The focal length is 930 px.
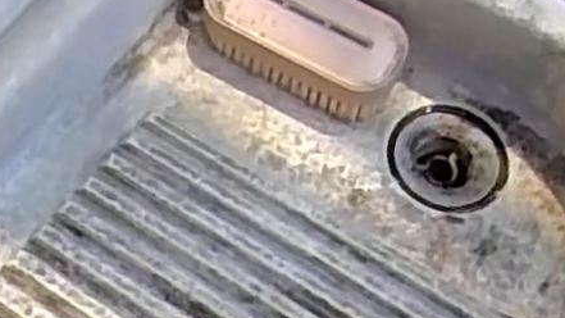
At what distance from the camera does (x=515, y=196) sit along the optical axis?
0.541m

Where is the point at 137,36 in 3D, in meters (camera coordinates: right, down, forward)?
(-0.086, -0.073, 0.553)

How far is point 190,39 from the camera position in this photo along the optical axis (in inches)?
22.45

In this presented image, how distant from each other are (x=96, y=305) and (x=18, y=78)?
0.121 m

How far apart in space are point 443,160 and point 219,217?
148mm

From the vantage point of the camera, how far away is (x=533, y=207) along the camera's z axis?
1.766 ft

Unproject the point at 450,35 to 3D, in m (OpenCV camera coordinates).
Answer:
(0.098, -0.072, 0.544)

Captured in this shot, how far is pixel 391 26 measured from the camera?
1.769 feet

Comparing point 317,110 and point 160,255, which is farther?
point 317,110

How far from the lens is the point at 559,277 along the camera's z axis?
516 millimetres

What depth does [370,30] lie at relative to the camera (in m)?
0.533

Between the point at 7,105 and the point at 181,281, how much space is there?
0.412 ft

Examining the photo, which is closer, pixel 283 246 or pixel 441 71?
pixel 283 246

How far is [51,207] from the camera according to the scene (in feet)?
1.627

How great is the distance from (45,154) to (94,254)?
0.228 ft

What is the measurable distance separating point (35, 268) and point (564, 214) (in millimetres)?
293

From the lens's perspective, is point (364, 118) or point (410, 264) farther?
point (364, 118)

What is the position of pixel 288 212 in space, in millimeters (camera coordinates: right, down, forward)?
(3, 29, 513)

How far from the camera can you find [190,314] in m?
0.471

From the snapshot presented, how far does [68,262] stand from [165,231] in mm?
53

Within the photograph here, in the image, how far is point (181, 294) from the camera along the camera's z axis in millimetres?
477
